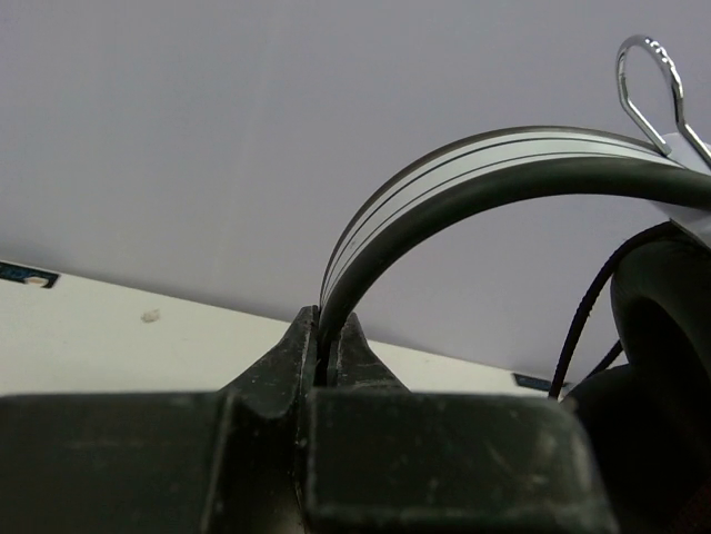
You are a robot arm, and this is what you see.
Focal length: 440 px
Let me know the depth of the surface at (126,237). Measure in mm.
About 657 mm.
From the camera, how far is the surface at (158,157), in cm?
About 57.3 cm.
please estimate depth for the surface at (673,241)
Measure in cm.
About 12.7 cm.
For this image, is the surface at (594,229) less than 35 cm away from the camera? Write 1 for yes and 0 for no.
0
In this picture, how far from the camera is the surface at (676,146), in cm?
About 11.3 cm.
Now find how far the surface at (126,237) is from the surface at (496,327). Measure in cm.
About 66.8 cm.
